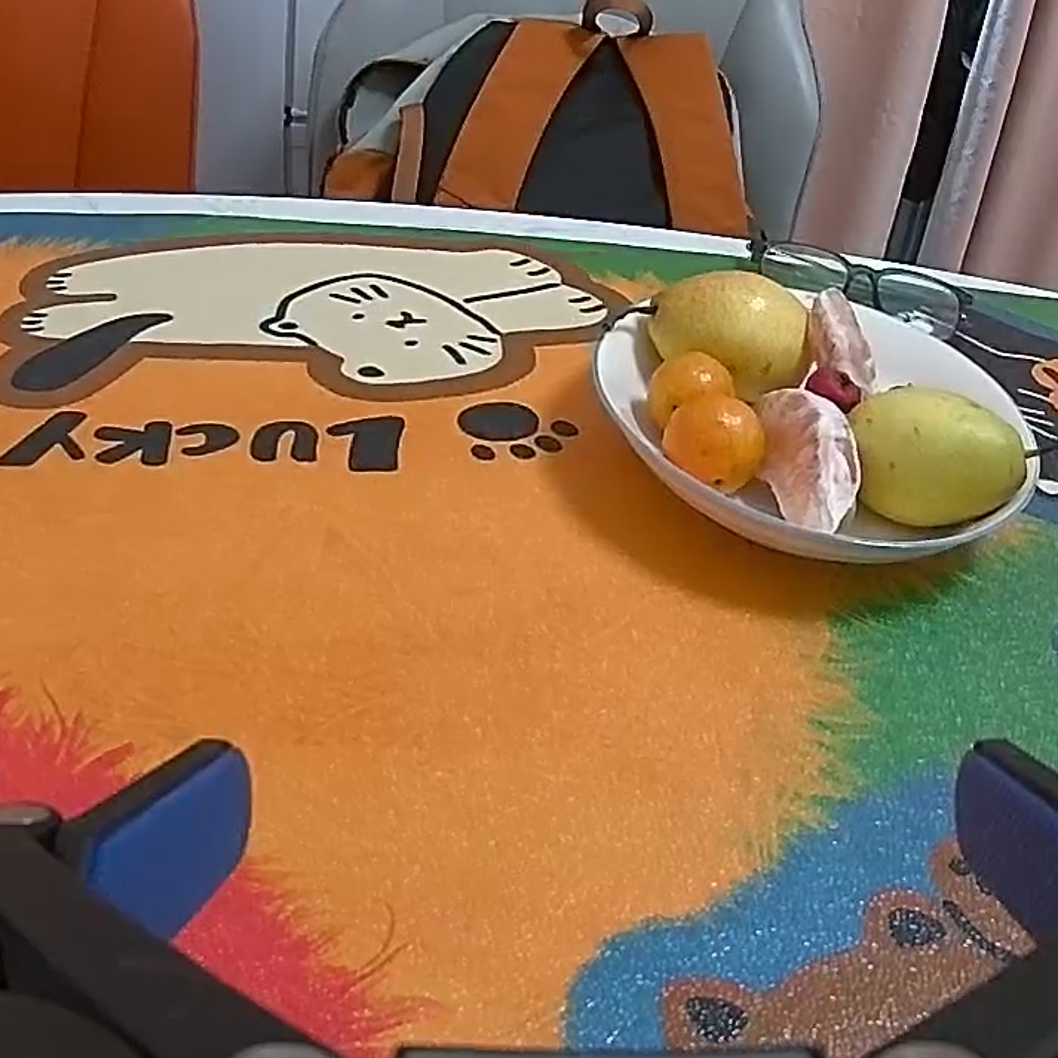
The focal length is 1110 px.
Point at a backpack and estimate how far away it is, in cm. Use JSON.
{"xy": [539, 117], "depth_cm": 89.2}
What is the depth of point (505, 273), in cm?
62.6
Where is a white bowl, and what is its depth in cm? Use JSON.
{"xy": [910, 352], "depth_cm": 54.8}
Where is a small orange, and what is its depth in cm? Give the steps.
Pixel: (711, 439)
Edges: (670, 415), (762, 461)
Span in the image = sqrt((762 - 670)^2 + (461 - 415)^2) = 103 px
Physical span ≈ 4.2 cm
Depth = focal length * physical span / span in the image = 1110 * 4.2 / 103 = 45.3 cm
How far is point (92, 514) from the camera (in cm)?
41.1
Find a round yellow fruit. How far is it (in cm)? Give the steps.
Pixel: (736, 318)
Edges: (662, 291), (806, 363)
Span in the image = sqrt((806 - 662)^2 + (363 - 291)^2) = 161 px
Physical span ≈ 7.4 cm
Depth = focal length * physical span / span in the image = 1110 * 7.4 / 161 = 51.0 cm
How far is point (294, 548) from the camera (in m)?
0.415
